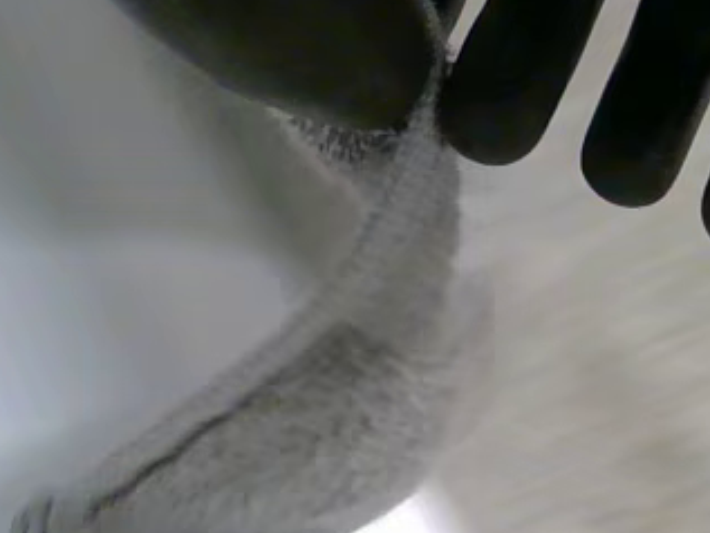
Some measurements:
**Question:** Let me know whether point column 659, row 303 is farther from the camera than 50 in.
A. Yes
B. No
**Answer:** B

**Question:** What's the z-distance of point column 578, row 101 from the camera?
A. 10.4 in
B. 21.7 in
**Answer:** B

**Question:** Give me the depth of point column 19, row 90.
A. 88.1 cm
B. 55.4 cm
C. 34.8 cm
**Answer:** B

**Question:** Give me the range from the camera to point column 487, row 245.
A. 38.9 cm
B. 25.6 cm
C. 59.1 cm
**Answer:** C

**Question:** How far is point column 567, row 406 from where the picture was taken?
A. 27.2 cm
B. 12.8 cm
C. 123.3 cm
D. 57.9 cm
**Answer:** D

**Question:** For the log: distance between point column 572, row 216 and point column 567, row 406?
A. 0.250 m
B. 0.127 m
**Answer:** B

